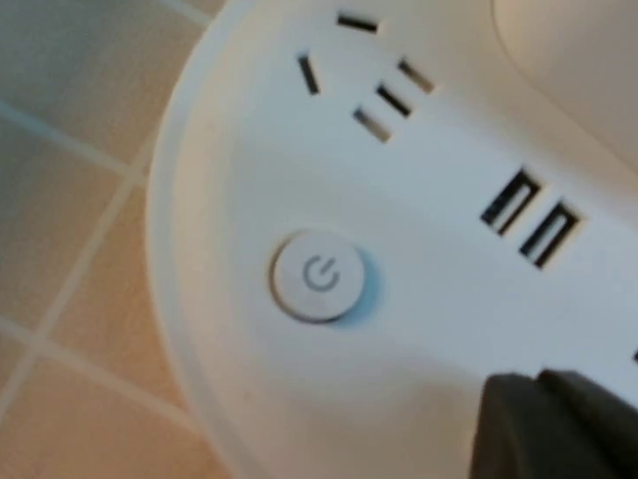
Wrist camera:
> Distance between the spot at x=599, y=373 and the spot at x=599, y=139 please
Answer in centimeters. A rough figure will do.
4 cm.
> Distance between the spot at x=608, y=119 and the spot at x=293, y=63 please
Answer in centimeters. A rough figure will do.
5 cm.
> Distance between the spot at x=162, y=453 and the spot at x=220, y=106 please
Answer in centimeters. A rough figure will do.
7 cm.
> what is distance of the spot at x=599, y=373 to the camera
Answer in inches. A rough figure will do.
5 in.
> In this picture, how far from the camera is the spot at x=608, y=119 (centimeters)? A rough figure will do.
14 cm.
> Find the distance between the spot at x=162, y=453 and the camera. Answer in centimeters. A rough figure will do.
15 cm.
